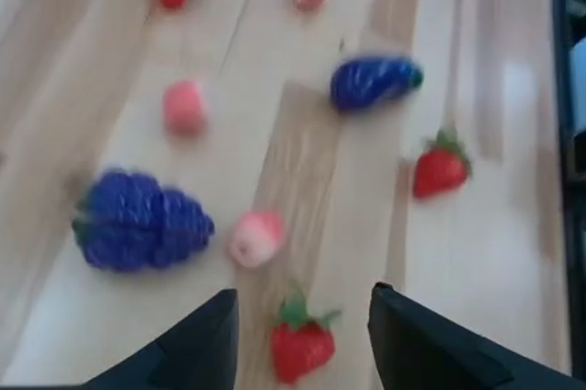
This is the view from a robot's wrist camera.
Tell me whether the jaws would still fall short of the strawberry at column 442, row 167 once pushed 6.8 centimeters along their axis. Yes
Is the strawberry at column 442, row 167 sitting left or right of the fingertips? Looks like right.
